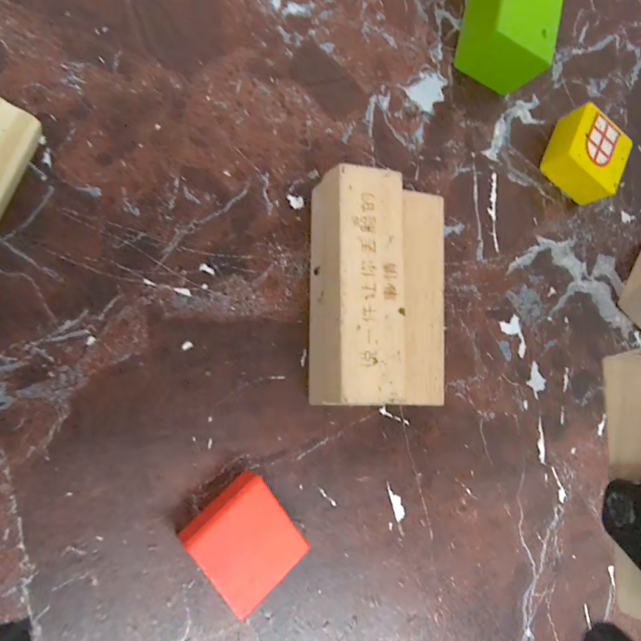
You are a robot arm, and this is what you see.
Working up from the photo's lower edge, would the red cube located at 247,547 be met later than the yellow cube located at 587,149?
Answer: no
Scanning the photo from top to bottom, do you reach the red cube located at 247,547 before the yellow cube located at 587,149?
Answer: no
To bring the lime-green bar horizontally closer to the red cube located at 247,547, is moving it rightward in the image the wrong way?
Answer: yes
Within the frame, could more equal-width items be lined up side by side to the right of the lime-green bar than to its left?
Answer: no
